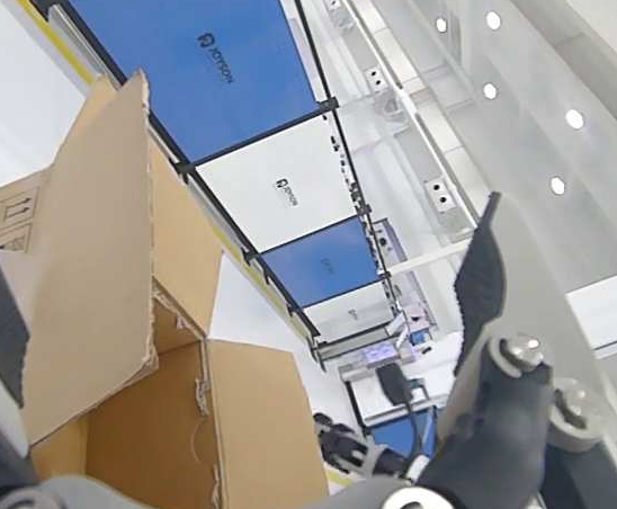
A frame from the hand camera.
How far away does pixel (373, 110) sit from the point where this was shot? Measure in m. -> Roughly 7.246 m from the viewpoint.
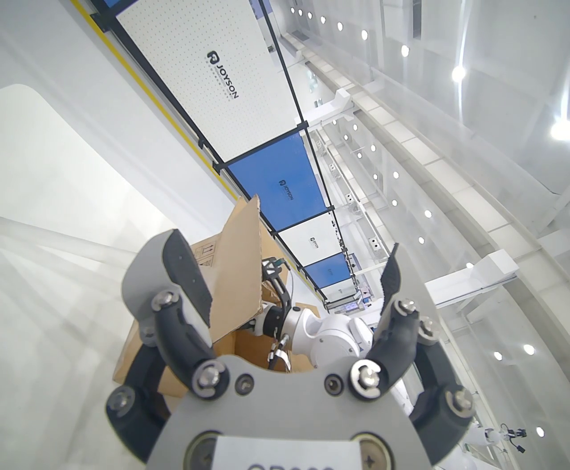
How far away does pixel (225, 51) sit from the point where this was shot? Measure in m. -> Roughly 1.673 m from the viewpoint.
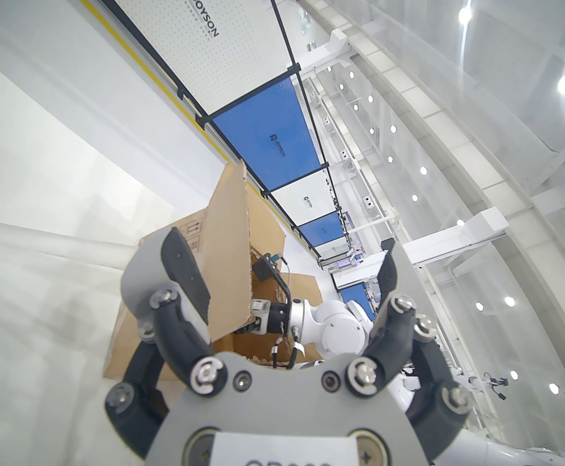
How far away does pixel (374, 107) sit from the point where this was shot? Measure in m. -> Roughly 6.476 m from the viewpoint.
